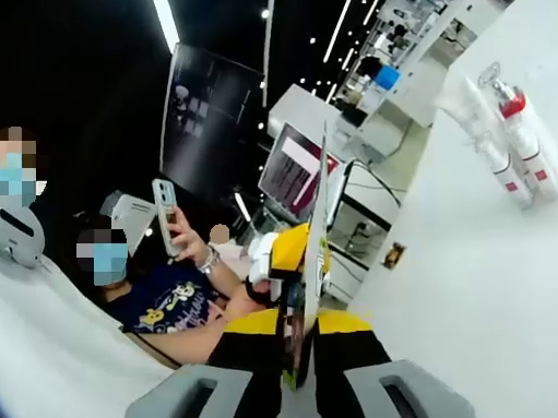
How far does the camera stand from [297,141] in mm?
729

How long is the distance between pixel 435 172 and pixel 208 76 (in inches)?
28.03

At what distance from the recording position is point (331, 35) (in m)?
4.216

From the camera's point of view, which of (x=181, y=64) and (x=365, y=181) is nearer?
(x=181, y=64)

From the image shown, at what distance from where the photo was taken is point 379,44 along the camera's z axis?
4173 mm

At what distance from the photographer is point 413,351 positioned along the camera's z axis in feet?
0.788

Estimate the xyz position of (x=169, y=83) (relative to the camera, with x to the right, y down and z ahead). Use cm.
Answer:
(-39.9, -44.4, 67.0)

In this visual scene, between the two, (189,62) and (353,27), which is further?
(353,27)

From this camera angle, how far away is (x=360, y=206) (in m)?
0.860

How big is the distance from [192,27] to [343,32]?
14.456ft

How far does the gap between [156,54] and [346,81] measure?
460.1cm

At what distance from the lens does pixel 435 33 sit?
1539 millimetres

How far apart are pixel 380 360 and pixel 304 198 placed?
0.799 m

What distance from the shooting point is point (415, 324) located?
0.902 feet

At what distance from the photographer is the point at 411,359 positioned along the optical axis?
0.764 ft

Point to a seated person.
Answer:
[159,295]

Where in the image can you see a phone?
(168,216)

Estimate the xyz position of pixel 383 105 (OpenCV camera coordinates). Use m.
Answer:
(1.707, -1.733, 3.263)

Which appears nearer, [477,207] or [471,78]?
[477,207]
